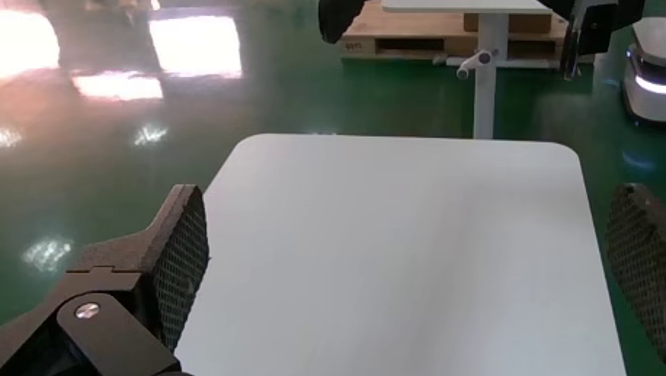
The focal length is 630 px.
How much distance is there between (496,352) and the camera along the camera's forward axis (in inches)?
28.15

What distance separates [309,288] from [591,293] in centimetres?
35.4

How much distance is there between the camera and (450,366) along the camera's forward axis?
700 mm

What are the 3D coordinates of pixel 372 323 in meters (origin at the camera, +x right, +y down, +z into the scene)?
(0.048, 0.160, 0.756)

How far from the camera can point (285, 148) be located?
1073 millimetres

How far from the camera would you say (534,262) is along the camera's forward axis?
2.725 ft

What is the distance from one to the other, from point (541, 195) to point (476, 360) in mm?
346

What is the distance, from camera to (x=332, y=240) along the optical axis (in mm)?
882

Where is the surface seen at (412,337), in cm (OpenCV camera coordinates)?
(9.2, 17.3, 73.4)

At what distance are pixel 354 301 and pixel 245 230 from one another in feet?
0.69

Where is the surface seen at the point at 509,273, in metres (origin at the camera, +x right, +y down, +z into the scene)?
(0.229, 0.111, 0.815)

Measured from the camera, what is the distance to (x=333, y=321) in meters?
0.76

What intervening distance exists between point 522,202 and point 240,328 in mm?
455

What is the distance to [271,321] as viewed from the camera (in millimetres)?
765

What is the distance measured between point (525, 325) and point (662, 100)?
2.24 meters

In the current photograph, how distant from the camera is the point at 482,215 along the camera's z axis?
0.91 metres

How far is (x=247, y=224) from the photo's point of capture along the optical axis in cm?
91.6
